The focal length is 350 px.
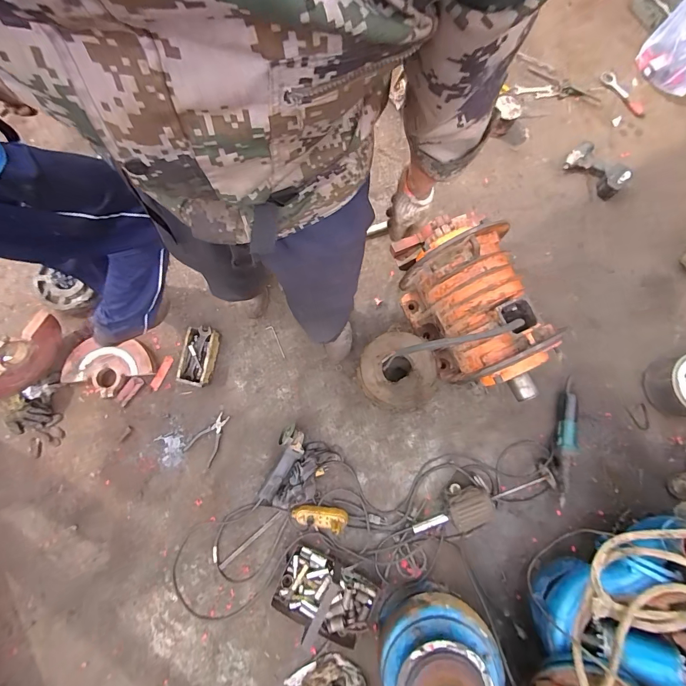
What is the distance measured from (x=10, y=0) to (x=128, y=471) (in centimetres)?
141.2

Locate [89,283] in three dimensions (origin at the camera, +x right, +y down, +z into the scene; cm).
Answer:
(-85.7, -20.2, 119.8)

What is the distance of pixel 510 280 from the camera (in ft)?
3.424

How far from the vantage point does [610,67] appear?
155.5 cm

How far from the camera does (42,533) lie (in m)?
1.212

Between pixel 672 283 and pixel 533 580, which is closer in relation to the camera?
pixel 533 580

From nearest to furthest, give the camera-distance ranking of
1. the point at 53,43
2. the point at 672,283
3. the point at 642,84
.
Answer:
the point at 53,43
the point at 672,283
the point at 642,84

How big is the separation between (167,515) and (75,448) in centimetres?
41.7

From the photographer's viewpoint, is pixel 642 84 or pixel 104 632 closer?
pixel 104 632

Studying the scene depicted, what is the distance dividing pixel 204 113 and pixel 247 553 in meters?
1.307

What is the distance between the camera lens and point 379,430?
125.8 centimetres

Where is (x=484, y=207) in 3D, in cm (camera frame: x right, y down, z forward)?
(57.2, -54.6, 143.3)

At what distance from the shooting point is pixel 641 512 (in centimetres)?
115.9

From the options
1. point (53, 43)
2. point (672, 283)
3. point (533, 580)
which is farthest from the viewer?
point (672, 283)

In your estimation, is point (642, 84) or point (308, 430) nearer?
point (308, 430)

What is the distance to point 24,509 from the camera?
47.44 inches

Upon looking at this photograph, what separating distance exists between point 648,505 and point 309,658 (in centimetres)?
121.3

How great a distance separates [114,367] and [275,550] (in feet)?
2.803

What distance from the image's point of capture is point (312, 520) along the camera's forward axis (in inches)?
46.77

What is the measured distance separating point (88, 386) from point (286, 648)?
1.113 m

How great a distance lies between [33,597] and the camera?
1172 millimetres

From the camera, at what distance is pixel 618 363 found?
1.265 meters

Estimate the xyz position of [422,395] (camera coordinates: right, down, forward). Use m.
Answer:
(0.262, 0.173, 1.163)
